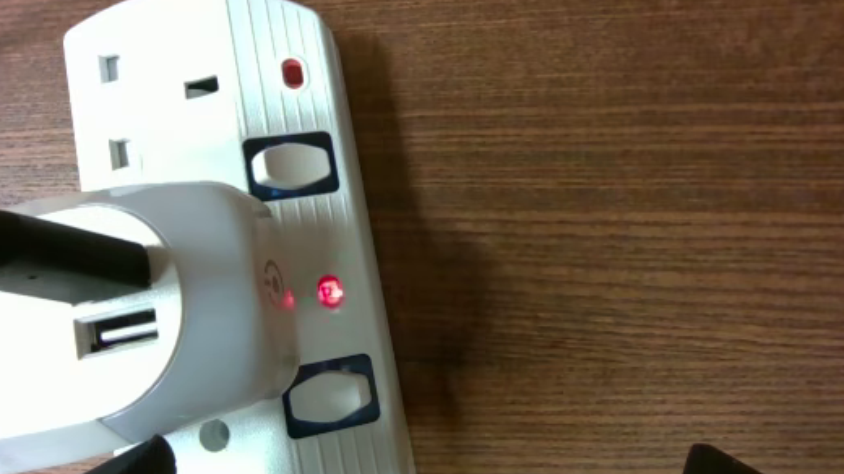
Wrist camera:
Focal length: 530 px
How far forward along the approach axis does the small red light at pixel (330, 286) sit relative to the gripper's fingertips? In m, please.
approximately 0.036 m
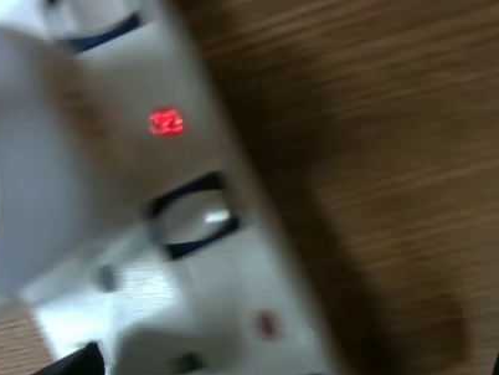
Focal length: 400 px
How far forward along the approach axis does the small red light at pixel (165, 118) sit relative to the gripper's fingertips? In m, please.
approximately 0.023 m
